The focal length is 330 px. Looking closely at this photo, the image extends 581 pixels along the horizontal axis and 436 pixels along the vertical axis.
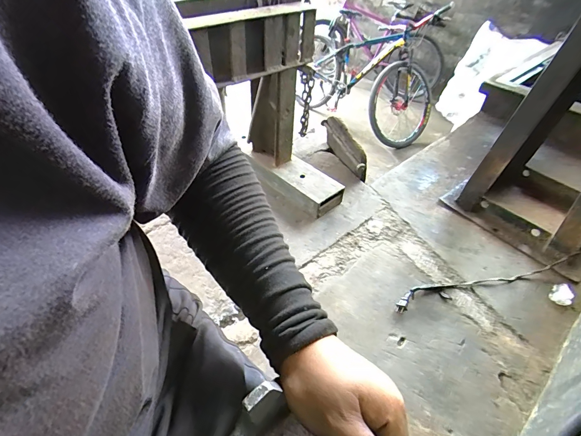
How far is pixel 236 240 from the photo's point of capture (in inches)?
10.41

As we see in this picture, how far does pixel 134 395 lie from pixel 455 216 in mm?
1060

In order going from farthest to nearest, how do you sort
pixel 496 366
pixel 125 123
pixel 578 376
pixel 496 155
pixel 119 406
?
1. pixel 496 155
2. pixel 496 366
3. pixel 578 376
4. pixel 119 406
5. pixel 125 123

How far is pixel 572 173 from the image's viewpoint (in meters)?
1.260

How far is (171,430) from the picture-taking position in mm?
229

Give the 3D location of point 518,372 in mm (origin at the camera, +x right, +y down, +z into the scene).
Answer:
(473, 321, 686)

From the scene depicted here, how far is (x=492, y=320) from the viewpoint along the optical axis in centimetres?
78.1

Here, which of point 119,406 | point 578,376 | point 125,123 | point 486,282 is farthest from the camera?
point 486,282

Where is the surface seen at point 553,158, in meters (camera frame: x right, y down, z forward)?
(1.020, -0.232, 1.280)

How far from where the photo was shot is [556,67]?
2.623ft

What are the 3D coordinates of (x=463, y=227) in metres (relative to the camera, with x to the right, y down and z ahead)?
(0.524, 0.029, 1.003)

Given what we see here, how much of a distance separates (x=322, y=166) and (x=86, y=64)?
3.808 ft

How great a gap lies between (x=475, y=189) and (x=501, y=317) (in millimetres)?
404

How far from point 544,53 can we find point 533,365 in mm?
1682

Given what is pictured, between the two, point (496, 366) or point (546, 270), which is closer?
point (496, 366)

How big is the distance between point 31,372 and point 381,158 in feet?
9.504

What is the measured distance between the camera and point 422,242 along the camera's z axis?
0.965m

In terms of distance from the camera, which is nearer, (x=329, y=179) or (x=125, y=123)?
(x=125, y=123)

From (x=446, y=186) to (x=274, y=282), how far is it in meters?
1.084

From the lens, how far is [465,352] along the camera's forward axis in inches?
28.34

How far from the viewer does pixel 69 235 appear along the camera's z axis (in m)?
0.120

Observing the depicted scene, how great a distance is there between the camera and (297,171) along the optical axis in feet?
3.599

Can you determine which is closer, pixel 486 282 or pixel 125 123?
pixel 125 123
